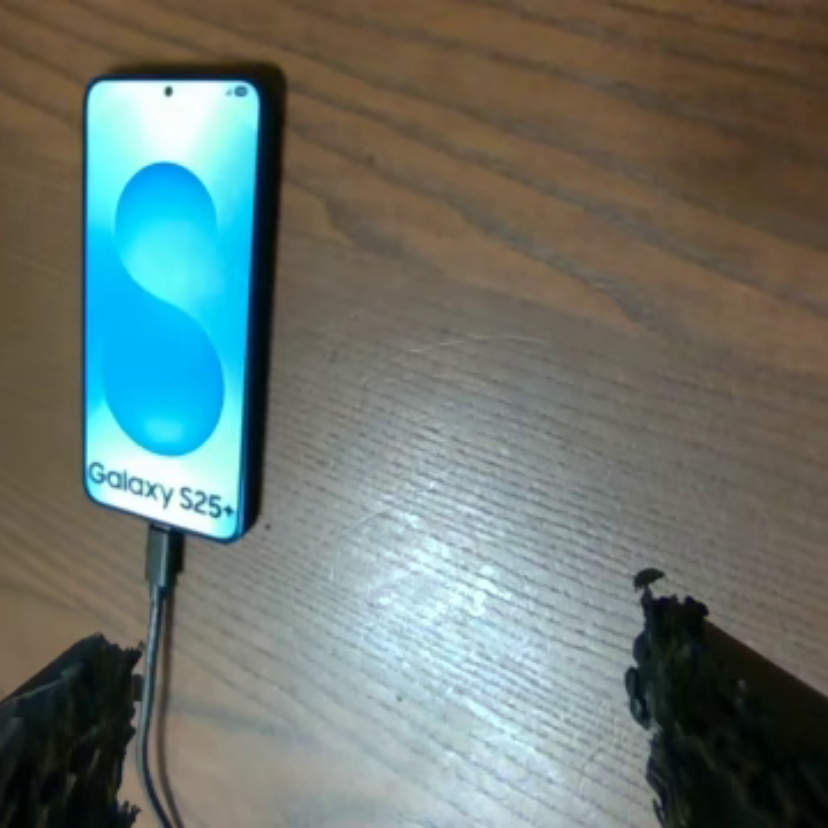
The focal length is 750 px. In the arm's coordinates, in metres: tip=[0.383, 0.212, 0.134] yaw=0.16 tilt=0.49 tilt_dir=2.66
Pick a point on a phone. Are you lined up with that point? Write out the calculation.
Phone: pixel (182, 125)
Where the gripper would land: (546, 466)
Error right in the image ≈ -0.118 m
Error up in the image ≈ 0.105 m
Image right, in the arm's axes = (cos(yaw), sin(yaw)) = (cos(0.16), sin(0.16)) = (0.987, 0.159)
Image up, in the arm's axes = (-sin(yaw), cos(yaw)) = (-0.159, 0.987)
Move = error right × image right + error up × image up = -0.118 × (0.987, 0.159) + 0.105 × (-0.159, 0.987) = (-0.133, 0.085) m
New position = tip + move = (0.383, 0.212) + (-0.133, 0.085) = (0.250, 0.297) m
Length of the move = √((-0.133)² + 0.085²) = 0.158 m
Lined up (within 0.02 m)? 0.158 ≥ 0.02, so no
